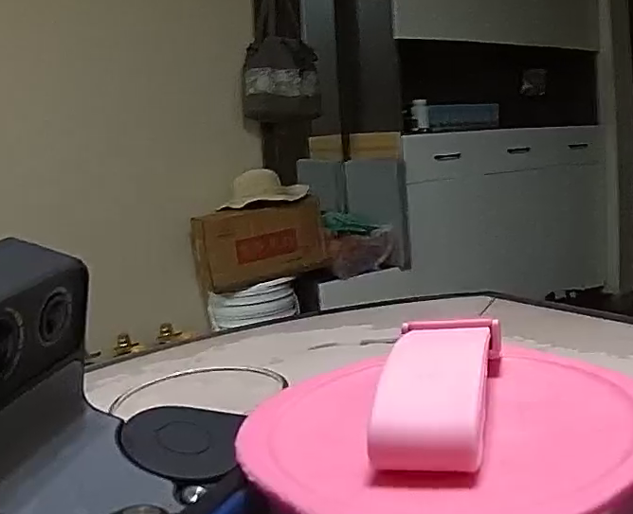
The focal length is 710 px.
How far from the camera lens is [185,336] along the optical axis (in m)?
2.460

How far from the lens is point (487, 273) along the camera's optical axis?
274.0 cm

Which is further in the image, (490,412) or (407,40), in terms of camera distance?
(407,40)

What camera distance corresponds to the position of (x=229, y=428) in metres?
0.223

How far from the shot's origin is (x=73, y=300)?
8.01 inches

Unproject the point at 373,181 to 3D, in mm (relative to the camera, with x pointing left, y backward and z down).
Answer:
(-209, -2629, -282)

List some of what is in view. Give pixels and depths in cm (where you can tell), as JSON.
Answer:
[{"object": "clear glass", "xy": [199, 385]}, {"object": "pink cap", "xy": [460, 508], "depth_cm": 10.3}, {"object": "white cabinets", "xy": [505, 203], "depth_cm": 276.6}]

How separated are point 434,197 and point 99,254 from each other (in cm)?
121.2

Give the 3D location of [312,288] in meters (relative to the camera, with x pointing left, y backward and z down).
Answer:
(0.015, -2.391, 0.104)

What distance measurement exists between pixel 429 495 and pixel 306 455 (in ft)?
0.088

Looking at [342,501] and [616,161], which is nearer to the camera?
[342,501]

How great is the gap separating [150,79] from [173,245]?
1.885 feet

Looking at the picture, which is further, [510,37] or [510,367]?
[510,37]

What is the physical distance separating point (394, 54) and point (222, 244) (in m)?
0.920

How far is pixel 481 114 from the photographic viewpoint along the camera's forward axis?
290.3 centimetres

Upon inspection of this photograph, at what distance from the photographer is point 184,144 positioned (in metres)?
2.423

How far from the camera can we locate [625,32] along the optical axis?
9.574ft

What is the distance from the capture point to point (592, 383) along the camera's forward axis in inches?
5.46
